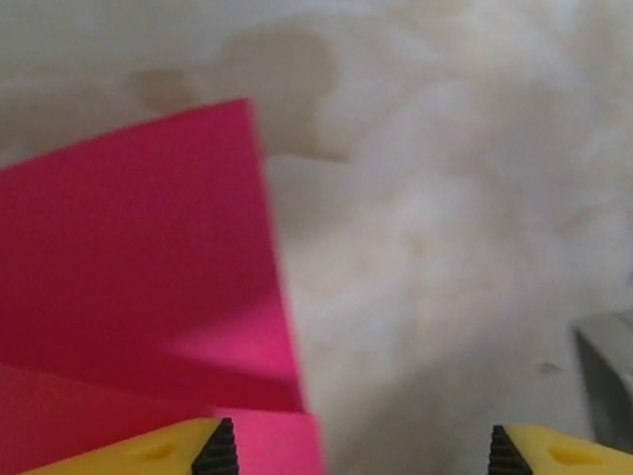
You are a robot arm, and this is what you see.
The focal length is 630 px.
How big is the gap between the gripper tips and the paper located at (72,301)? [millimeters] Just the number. 49
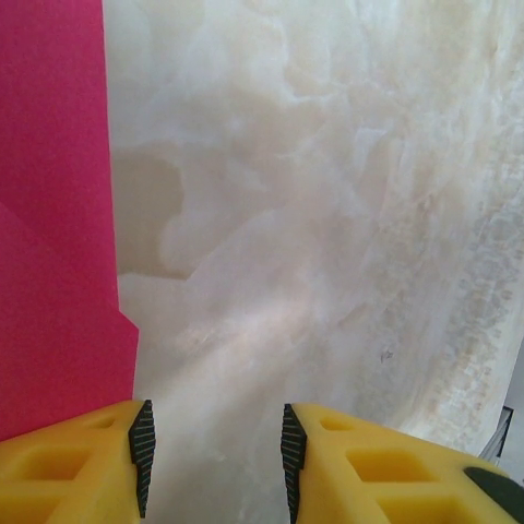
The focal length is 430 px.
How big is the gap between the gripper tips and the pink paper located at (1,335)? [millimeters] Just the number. 50
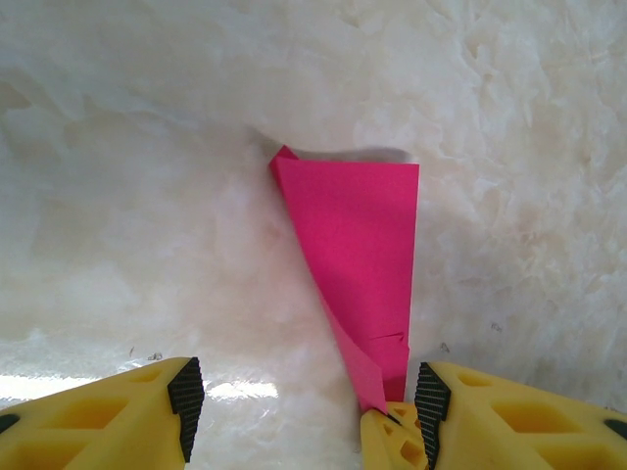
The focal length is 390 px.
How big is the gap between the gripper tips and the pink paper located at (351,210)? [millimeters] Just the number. 115
